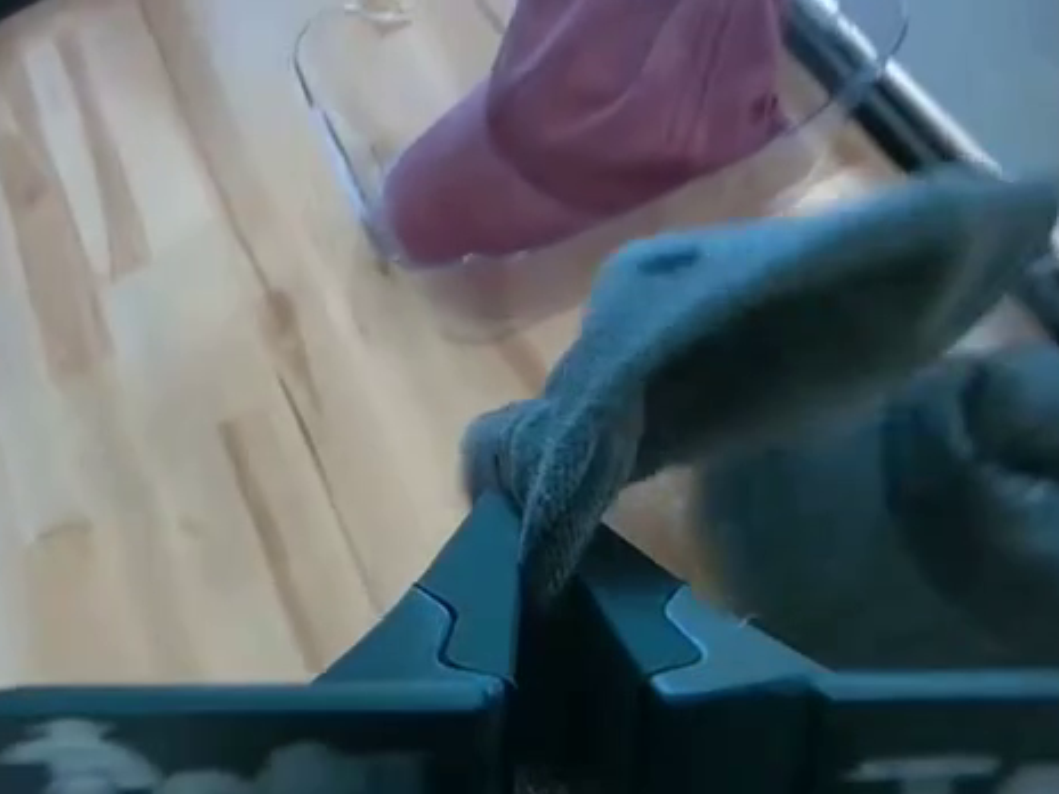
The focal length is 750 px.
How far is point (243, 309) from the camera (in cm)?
45.1
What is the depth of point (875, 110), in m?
0.41
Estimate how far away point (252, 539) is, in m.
0.40
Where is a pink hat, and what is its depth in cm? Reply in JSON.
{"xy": [621, 103], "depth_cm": 33.6}
